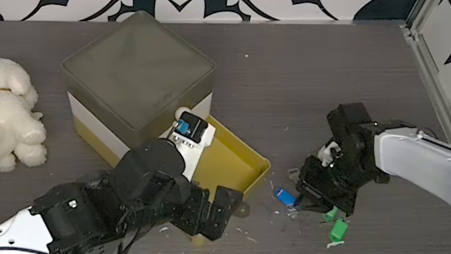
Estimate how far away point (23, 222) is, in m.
0.51
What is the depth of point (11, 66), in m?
1.01
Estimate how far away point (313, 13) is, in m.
1.26
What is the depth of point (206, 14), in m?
1.25
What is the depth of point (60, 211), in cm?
52.4
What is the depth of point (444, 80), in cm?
117.8
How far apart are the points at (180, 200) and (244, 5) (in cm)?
75.9
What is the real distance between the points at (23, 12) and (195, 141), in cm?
75.3
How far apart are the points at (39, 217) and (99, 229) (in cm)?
6.2
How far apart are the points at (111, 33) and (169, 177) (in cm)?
44.4
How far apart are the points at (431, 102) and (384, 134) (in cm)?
51.4
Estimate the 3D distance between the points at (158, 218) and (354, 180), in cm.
36.0
